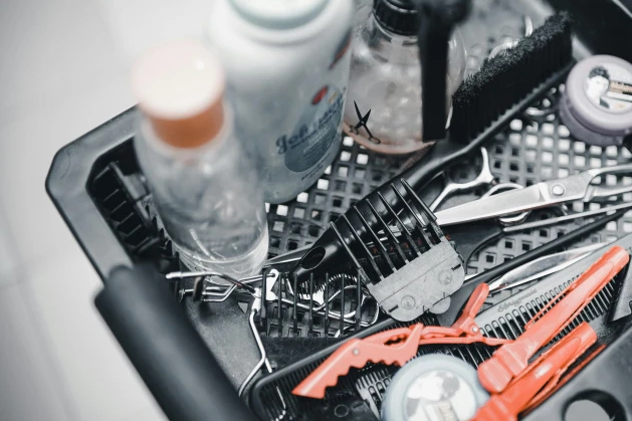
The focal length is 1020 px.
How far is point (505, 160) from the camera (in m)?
0.59
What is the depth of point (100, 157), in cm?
49.9
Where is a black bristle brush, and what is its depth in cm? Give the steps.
Position in the image: (500, 94)
Edges: (408, 183), (571, 22)
Span in the image = sqrt((571 - 408)**2 + (183 - 22)**2) = 229 px
Real span ~ 12.7 cm
Depth = focal length * real span / span in the image = 1020 * 12.7 / 229 = 56.6 cm
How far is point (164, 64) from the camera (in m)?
0.41
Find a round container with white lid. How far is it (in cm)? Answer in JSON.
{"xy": [431, 404], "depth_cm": 49.6}
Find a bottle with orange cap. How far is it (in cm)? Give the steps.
Position in the image: (198, 161)
Edges: (164, 44), (236, 277)
Span in the image = sqrt((236 - 164)**2 + (277 - 44)**2) = 244 px
Real span ~ 10.7 cm
Depth = focal length * real span / span in the image = 1020 * 10.7 / 244 = 44.7 cm
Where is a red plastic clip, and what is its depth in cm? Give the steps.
Position in the image: (397, 346)
Edges: (292, 390), (487, 293)
Span in the image = sqrt((487 - 292)**2 + (390 - 293)**2) = 218 px
Real span ~ 10.7 cm
Depth = focal length * real span / span in the image = 1020 * 10.7 / 218 = 50.1 cm
